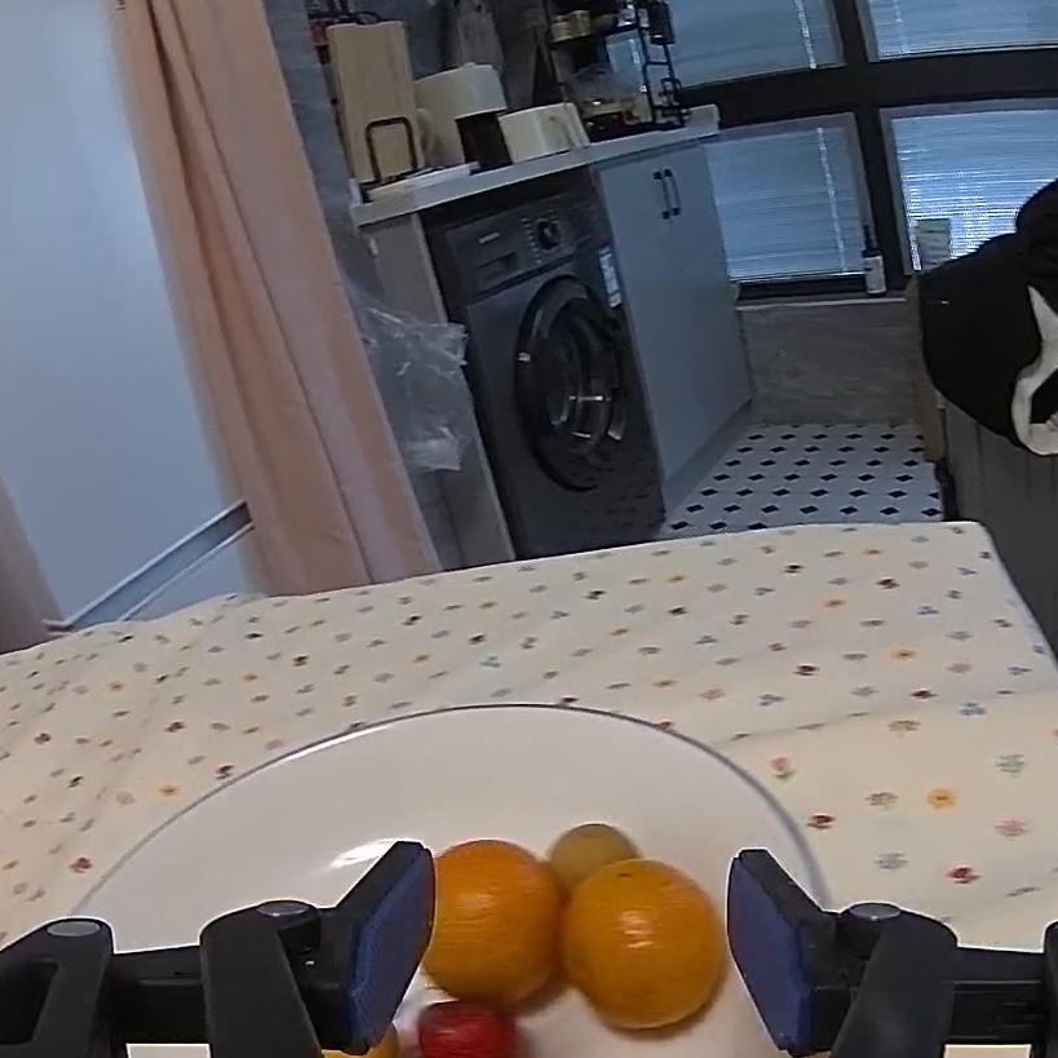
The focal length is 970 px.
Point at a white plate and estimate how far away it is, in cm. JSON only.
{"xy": [301, 823], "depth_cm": 28.5}
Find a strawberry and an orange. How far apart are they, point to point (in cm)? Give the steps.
Strawberry: at (466, 1039), depth ≈ 20.4 cm
Orange: at (646, 946), depth ≈ 20.3 cm
Offset across the image ≈ 4.6 cm
Depth offset = 20.4 - 20.3 = 0.1 cm
Straight-line distance = sqrt(offset across the image^2 + depth offset^2) = sqrt(4.6^2 + 0.1^2) = 4.6 cm
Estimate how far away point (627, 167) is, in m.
2.055
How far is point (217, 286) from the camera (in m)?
1.135
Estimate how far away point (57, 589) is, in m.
0.996
